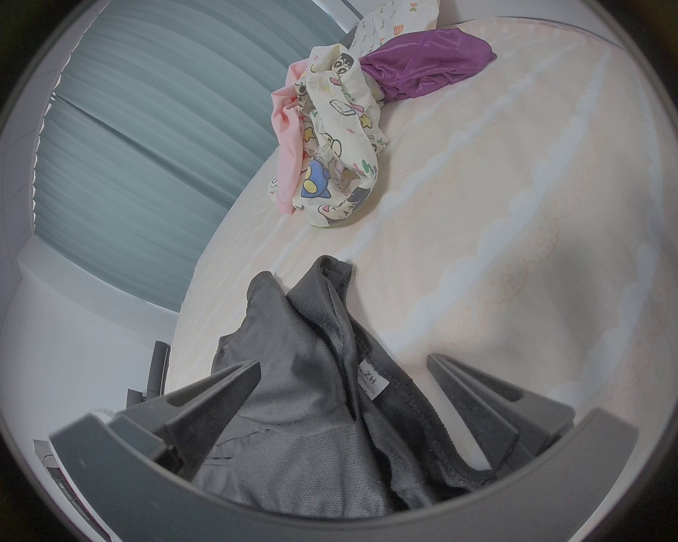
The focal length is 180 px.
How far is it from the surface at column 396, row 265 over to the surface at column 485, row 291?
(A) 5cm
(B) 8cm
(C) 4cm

A

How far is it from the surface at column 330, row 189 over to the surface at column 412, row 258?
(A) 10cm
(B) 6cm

A

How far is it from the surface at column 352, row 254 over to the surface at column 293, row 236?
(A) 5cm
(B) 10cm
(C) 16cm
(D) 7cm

B

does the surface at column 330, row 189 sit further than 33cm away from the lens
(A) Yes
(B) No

B

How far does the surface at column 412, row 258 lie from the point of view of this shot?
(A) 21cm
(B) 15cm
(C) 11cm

C

